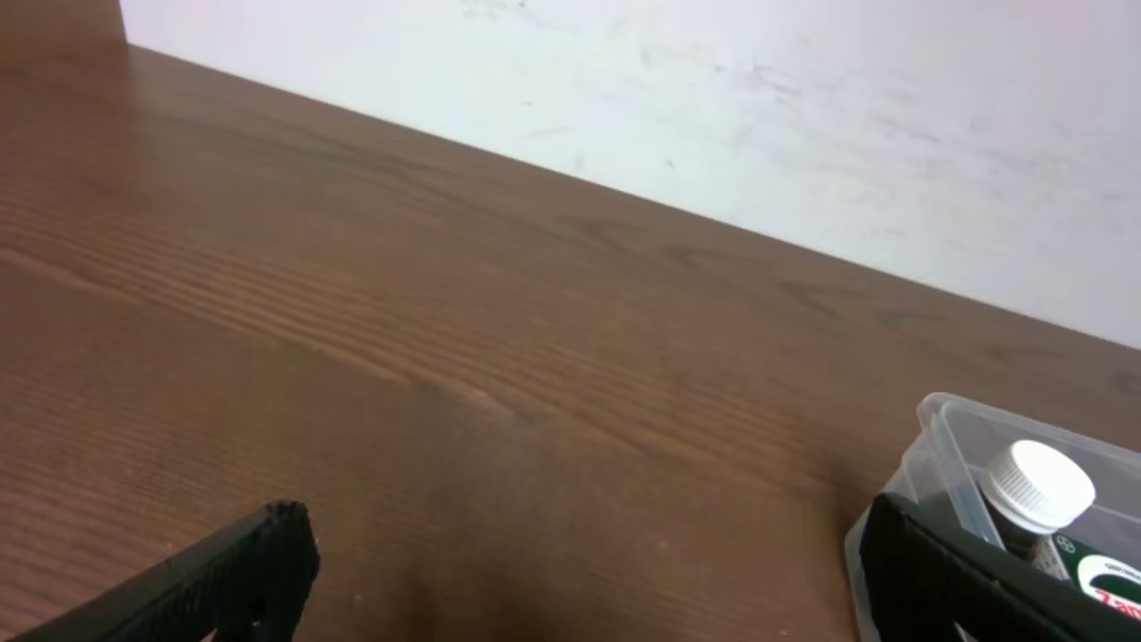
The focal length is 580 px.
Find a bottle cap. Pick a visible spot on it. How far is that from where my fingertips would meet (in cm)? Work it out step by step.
Where the fingertips would meet: at (567, 527), depth ~ 9.5 cm
Bottle cap: at (1036, 487), depth ~ 21.0 cm
Forward = object depth - fingertip depth = 21.0 - 9.5 = 11.5 cm
Right of the fingertips ~ 17.1 cm
Down from the fingertips ~ 2.7 cm
Distance = sqrt(forward**2 + right**2 + down**2) = sqrt(11.5**2 + 17.1**2 + 2.7**2) = 20.8 cm
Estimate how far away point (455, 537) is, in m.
0.262
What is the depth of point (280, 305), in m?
0.354
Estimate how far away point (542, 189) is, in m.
0.569
